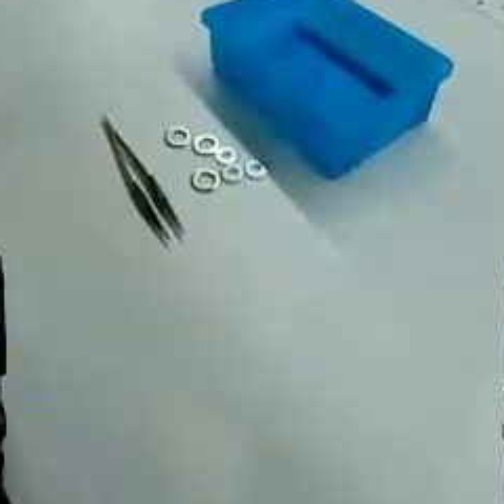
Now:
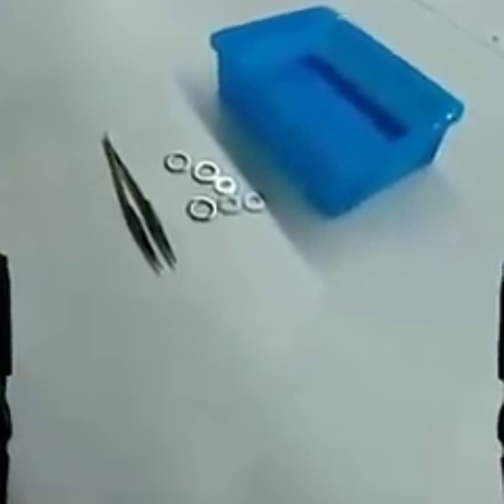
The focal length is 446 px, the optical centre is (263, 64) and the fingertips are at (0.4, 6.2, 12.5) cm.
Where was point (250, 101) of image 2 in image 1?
[245, 74]
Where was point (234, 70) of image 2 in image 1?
[226, 45]
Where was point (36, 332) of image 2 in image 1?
[46, 316]
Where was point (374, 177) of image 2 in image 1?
[371, 138]
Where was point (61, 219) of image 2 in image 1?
[66, 202]
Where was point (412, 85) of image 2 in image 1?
[402, 47]
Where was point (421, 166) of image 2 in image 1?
[415, 125]
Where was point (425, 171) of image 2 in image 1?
[420, 129]
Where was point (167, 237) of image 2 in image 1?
[173, 210]
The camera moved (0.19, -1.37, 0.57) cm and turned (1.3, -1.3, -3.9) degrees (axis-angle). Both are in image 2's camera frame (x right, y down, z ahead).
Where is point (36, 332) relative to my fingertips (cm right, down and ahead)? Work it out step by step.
Same point in image 1: (46, 316)
Lens distortion: too large to triangulate
Depth ≈ 18.7 cm
Right of the camera ≈ -12.3 cm
Down from the camera ≈ 14.6 cm
Offset = (right, down, depth) - fingertips = (-12.3, 14.6, 18.7) - (0.4, 6.2, 12.5) = (-12.7, 8.4, 6.2) cm
Would the fingertips close on that exact spot? no
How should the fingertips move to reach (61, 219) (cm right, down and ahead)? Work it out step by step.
Same point in image 1: (66, 202)
Lens distortion: too large to triangulate
Depth ≈ 25.4 cm
Right of the camera ≈ -13.0 cm
Down from the camera ≈ 10.0 cm
Offset = (right, down, depth) - fingertips = (-13.0, 10.0, 25.4) - (0.4, 6.2, 12.5) = (-13.4, 3.8, 12.9) cm
Would the fingertips close on that exact spot? no
